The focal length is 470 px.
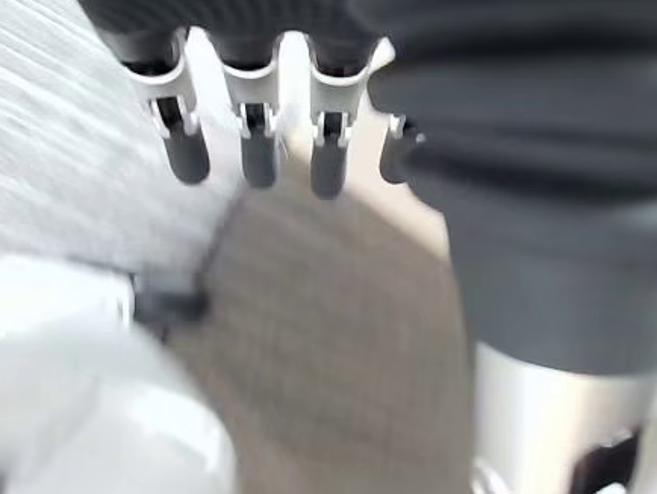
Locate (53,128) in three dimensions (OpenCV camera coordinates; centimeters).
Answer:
(-30.5, -13.0, 53.2)

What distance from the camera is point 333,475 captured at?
67.2 cm

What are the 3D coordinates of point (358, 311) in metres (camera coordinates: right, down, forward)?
(0.041, 0.095, 0.679)

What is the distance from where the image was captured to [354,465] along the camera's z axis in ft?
2.24

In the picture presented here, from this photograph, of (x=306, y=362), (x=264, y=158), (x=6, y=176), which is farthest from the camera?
(x=306, y=362)

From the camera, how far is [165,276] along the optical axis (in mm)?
579

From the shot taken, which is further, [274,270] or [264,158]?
[274,270]

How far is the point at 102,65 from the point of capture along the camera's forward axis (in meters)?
0.55

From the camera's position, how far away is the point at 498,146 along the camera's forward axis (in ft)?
0.20

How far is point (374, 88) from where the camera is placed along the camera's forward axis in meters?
0.08

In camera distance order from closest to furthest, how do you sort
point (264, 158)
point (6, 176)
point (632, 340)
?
point (632, 340)
point (264, 158)
point (6, 176)

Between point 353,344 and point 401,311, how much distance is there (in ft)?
0.30

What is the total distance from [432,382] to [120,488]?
0.61 meters

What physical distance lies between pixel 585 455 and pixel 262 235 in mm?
574

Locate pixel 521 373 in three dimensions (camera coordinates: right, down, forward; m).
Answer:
(0.027, 0.018, 0.064)

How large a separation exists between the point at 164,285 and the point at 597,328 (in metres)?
0.57

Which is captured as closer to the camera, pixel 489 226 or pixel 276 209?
pixel 489 226

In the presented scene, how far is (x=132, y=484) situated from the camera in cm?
18.8

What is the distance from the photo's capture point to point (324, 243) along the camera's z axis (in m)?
0.66

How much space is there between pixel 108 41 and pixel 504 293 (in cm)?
9.6

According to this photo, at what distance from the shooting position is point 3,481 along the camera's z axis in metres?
0.17

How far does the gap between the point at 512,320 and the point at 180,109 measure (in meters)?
0.12

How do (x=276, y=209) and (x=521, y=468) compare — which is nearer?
(x=521, y=468)
